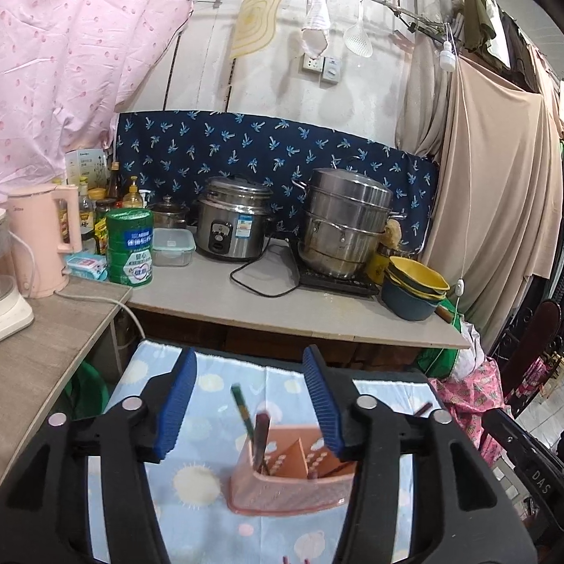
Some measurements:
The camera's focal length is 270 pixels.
Query: The arm must reach the green can located at (129, 245), starting from the rice cooker located at (233, 221); which direction across the image is that, right or left? Format: JSON
Result: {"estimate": "left"}
Query: When the green can located at (129, 245) and the pink kettle located at (44, 239) are slid together sideways, which edge of the pink kettle located at (44, 239) makes contact, left or right? Format: JSON
Result: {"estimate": "right"}
Query: If you convert top-origin pixel y to y-up coordinates using y' = height - y, which has the larger y', the pink kettle located at (44, 239) or the dark red chopstick located at (261, 438)? Format: JSON
Result: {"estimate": "the pink kettle"}
Query: Reading the picture as a north-up map, is the dark red chopstick located at (261, 438) further north than the rice cooker located at (233, 221)? Format: JSON
Result: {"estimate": "no"}
Query: Measuring horizontal pixel position from the image's left edge, is the rice cooker located at (233, 221) farther from that edge than the pink kettle located at (44, 239)? Format: JSON
Result: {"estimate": "yes"}
